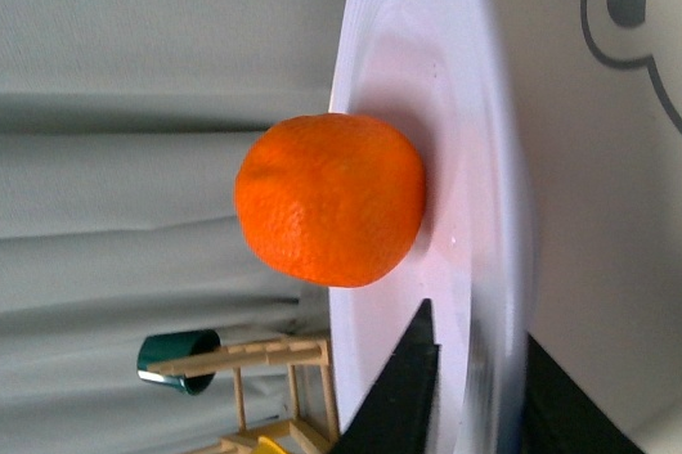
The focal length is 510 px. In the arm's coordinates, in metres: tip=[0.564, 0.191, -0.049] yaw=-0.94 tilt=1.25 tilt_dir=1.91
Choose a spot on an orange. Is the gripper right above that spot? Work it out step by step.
Orange: at (330, 187)
Where the gripper would land: (616, 285)
Error right in the picture ≈ -0.067 m
Error up in the picture ≈ 0.010 m
Picture right, in the arm's axes = (cos(yaw), sin(yaw)) = (cos(-0.94), sin(-0.94)) = (0.590, -0.808)
Picture up, in the arm's axes = (-sin(yaw), cos(yaw)) = (0.808, 0.590)
Move = error right × picture right + error up × picture up = -0.067 × (0.590, -0.808) + 0.010 × (0.808, 0.590) = (-0.031, 0.060) m
Target = tip + move = (0.564, 0.191) + (-0.031, 0.060) = (0.533, 0.251) m
Length of the move = √((-0.031)² + 0.060²) = 0.068 m
Lined up (within 0.02 m)? 0.068 ≥ 0.02, so no
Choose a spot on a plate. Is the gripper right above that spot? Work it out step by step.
Plate: at (421, 68)
Where the gripper would land: (616, 285)
Error right in the picture ≈ -0.084 m
Error up in the picture ≈ 0.046 m
Picture right, in the arm's axes = (cos(yaw), sin(yaw)) = (cos(-0.94), sin(-0.94)) = (0.590, -0.808)
Picture up, in the arm's axes = (-sin(yaw), cos(yaw)) = (0.808, 0.590)
Move = error right × picture right + error up × picture up = -0.084 × (0.590, -0.808) + 0.046 × (0.808, 0.590) = (-0.012, 0.095) m
Target = tip + move = (0.564, 0.191) + (-0.012, 0.095) = (0.552, 0.286) m
Length of the move = √((-0.012)² + 0.095²) = 0.096 m
Lined up (within 0.02 m)? 0.096 ≥ 0.02, so no
